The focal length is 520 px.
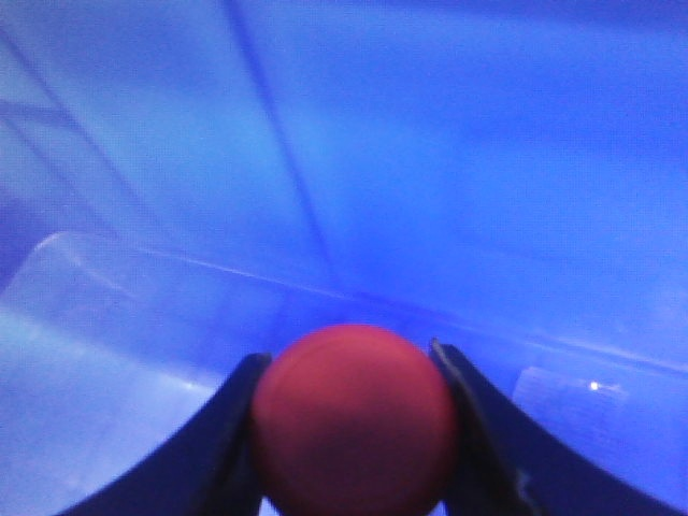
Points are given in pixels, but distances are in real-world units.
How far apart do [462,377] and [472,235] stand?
0.125 ft

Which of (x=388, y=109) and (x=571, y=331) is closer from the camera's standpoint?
(x=388, y=109)

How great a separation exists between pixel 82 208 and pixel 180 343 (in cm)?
6.1

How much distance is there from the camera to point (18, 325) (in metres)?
0.20

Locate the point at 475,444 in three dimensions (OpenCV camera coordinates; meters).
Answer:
(0.020, 0.031, 0.082)

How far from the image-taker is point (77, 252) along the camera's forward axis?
20.8 centimetres

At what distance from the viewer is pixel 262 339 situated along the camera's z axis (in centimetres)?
17.9

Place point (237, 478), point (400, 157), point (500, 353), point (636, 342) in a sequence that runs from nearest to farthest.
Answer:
point (237, 478), point (400, 157), point (636, 342), point (500, 353)

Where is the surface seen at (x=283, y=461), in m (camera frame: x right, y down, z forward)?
(-0.011, 0.037, 0.091)

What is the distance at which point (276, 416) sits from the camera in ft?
0.31

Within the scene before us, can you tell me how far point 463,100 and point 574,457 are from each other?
0.06m

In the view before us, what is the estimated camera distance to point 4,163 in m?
0.18

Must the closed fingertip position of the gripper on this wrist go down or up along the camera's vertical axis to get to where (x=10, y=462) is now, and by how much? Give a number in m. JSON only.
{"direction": "down", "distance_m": 0.038}

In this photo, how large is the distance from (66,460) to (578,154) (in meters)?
0.17

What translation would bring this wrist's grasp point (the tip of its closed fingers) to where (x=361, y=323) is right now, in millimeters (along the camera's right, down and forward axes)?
(4, -7, 57)

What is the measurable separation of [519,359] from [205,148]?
0.361 ft

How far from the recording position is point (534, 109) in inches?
3.37

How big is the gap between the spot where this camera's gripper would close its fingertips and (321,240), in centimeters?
4.7

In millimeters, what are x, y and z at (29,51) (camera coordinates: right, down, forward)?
(-72, -44, 120)

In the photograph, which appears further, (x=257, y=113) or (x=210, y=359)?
(x=210, y=359)

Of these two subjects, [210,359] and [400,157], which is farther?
[210,359]

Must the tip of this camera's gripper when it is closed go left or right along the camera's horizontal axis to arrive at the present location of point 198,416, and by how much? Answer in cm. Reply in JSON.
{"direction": "left", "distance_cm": 2.5}

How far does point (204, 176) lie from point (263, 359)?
0.187 ft

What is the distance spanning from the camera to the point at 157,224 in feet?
0.59

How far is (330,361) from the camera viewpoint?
0.335 ft

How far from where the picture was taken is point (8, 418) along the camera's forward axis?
18.0cm

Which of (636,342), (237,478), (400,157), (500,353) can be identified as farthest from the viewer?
(500,353)
